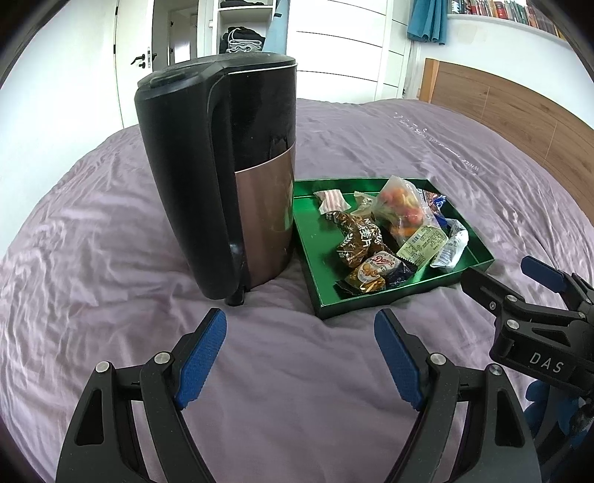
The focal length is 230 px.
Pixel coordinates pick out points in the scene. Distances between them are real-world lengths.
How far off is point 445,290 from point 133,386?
30.1cm

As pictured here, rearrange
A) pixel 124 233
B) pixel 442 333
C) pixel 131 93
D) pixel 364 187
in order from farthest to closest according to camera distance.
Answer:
pixel 131 93
pixel 364 187
pixel 124 233
pixel 442 333

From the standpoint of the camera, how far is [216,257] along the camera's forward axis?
0.125 metres

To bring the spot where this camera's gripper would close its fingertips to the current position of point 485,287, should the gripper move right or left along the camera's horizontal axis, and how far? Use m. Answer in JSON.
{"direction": "right", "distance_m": 0.113}

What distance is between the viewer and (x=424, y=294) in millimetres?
232

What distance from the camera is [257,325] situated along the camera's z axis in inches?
7.73

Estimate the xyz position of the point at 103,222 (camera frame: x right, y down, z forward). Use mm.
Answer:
(-331, -49, 282)

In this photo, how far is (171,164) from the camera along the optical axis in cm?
7.7

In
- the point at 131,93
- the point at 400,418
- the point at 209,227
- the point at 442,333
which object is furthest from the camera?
the point at 131,93

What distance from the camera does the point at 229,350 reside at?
0.178 m

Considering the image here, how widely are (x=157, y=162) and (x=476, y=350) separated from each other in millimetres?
312

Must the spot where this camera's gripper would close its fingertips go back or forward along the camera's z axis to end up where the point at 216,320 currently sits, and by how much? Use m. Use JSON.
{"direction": "back", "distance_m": 0.027}

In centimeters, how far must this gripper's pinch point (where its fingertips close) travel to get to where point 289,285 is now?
12.5

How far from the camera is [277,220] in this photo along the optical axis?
0.698 feet

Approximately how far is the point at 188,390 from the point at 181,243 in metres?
0.077

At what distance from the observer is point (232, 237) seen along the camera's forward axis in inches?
7.23

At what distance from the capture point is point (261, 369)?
6.59 inches

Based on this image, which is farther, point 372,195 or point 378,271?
point 372,195

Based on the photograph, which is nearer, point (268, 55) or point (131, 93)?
point (268, 55)

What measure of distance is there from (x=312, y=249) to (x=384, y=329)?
0.649 ft

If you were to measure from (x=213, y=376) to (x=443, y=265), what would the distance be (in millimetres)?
288

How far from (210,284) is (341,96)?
161.6 centimetres

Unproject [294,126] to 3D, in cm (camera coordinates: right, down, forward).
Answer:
(-0.3, -10.3, 16.9)

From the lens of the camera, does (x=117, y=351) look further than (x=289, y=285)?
No

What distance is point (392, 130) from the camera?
66.6 centimetres

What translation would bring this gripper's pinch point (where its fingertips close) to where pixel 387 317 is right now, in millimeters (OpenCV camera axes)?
(43, -3, -30)

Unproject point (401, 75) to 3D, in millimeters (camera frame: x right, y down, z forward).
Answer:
(785, -1327, 1221)
